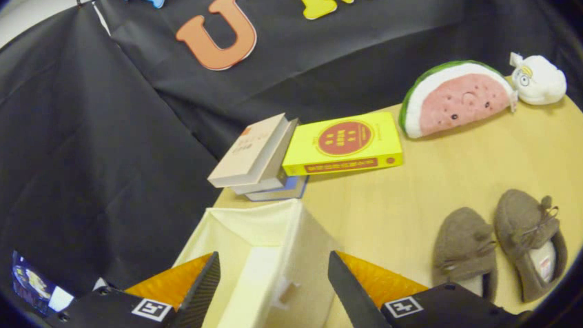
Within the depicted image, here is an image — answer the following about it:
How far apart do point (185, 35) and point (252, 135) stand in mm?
598

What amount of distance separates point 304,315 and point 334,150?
0.386 m

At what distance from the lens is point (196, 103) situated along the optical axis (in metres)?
0.873

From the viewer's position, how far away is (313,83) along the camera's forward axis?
28.71 inches

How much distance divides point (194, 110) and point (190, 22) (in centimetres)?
47.2

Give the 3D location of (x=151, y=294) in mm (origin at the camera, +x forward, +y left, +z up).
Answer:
(73, 67, -75)

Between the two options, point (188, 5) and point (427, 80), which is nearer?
point (427, 80)

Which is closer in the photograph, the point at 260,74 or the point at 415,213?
the point at 415,213

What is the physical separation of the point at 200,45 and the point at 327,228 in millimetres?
866

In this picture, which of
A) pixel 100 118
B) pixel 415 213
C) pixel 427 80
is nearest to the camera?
pixel 415 213

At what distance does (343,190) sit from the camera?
47.6 centimetres

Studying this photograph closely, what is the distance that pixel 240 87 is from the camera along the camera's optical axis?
81.2cm

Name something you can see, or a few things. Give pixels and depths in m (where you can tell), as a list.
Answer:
- watermelon plush (456,99): 0.351 m
- yellow book (343,145): 0.498 m
- small white plush (539,80)
- cream storage box (267,277)
- wooden worktop (418,195): 0.363 m

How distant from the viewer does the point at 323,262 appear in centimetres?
27.5

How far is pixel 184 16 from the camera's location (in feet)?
2.061

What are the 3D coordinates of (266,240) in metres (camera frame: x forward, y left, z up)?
(0.383, 0.044, -0.162)

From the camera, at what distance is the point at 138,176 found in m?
0.810

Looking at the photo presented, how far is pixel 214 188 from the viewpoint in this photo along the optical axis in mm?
1050
